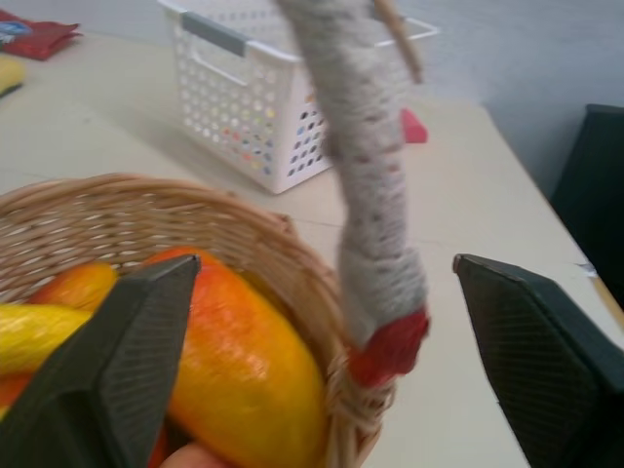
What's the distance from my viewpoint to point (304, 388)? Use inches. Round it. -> about 6 in
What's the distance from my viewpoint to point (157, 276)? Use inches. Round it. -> about 3 in
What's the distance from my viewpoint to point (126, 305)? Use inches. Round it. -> about 3 in
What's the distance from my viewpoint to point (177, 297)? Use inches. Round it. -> about 3 in
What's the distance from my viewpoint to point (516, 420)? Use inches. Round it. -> about 3 in
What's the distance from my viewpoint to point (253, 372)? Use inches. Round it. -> about 6 in
